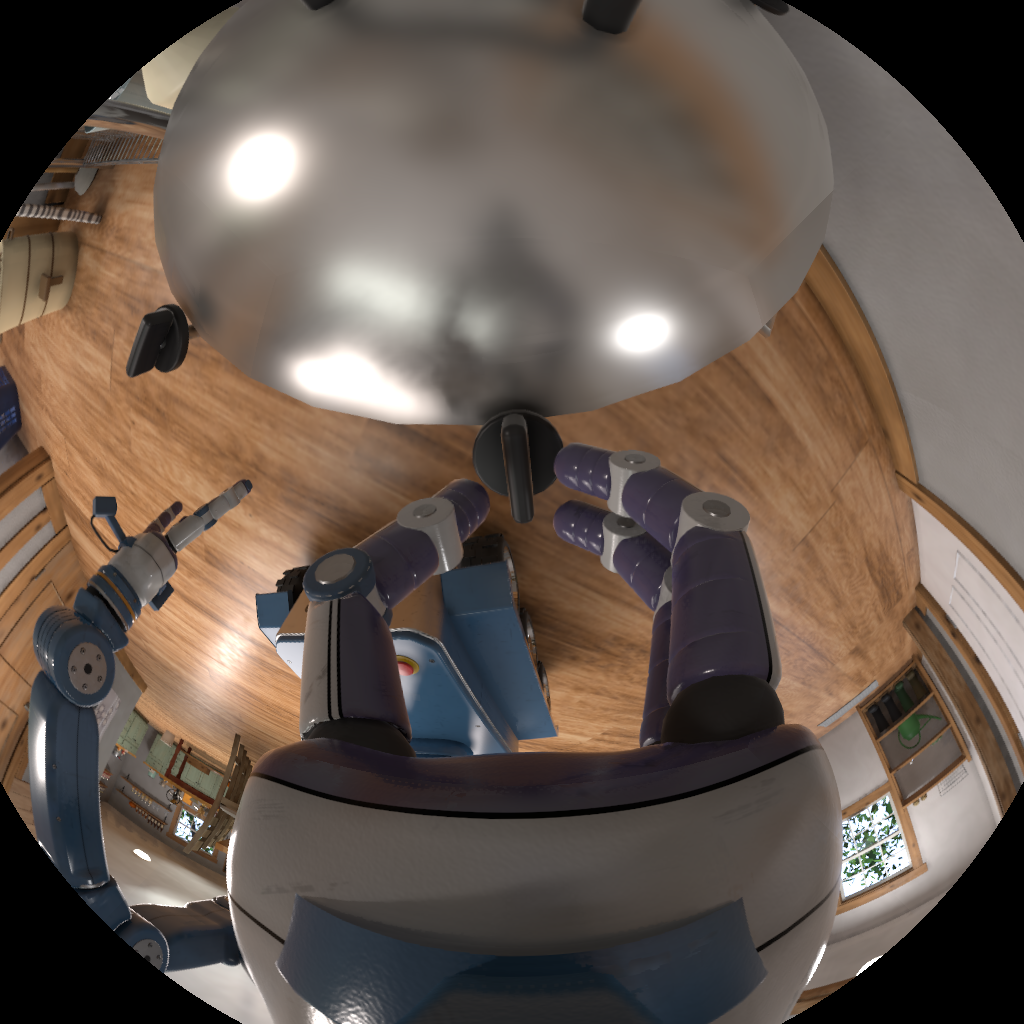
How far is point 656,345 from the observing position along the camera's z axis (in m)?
0.12

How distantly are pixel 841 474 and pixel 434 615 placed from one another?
0.93 meters

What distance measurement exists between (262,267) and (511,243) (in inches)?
3.98

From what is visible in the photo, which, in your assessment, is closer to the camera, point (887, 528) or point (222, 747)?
point (887, 528)

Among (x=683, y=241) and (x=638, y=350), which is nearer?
(x=683, y=241)

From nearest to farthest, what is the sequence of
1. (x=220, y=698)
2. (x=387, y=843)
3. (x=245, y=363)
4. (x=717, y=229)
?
(x=387, y=843) → (x=717, y=229) → (x=245, y=363) → (x=220, y=698)

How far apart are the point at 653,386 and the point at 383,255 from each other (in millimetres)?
127

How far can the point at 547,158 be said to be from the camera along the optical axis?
0.07 m

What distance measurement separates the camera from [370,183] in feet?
0.24

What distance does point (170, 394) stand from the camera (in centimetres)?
47.4

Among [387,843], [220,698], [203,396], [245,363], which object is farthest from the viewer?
[220,698]

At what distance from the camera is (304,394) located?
145 mm

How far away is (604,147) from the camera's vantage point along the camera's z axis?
6.7 centimetres

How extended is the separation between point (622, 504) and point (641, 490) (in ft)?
0.03

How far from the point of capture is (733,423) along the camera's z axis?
52.8cm

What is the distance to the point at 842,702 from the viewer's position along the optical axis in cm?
149.8

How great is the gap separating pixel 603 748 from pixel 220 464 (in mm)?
1713

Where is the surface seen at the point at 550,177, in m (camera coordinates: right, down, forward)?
(0.013, -0.109, 0.076)

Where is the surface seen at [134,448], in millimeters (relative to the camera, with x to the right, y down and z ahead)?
(-1022, -172, 530)

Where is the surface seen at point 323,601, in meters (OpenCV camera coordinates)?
(-0.045, 0.022, 0.074)

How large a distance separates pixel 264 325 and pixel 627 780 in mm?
179

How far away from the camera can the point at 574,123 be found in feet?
0.20

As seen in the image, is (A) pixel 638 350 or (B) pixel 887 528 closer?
(A) pixel 638 350
